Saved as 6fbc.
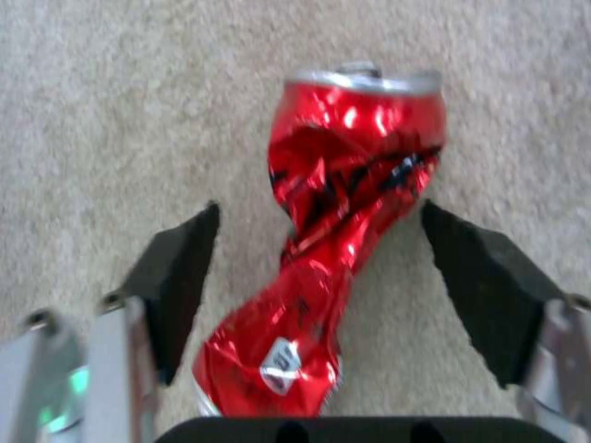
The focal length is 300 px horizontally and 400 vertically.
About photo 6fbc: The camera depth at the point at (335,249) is 10 centimeters.
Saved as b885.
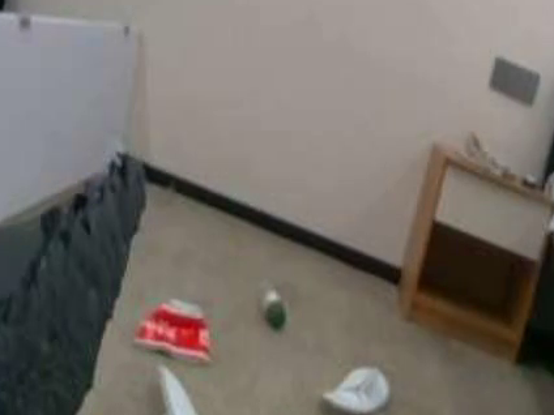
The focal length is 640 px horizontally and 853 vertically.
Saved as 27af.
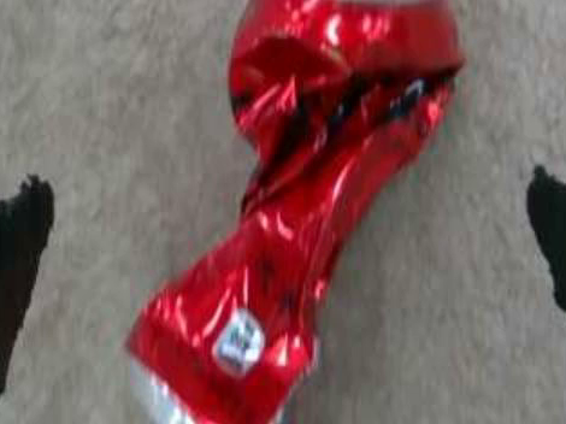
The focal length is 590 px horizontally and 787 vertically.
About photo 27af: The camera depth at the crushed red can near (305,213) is 15 centimeters.
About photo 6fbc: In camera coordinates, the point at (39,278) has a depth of 18 centimeters.
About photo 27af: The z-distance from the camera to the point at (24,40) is 21 centimeters.
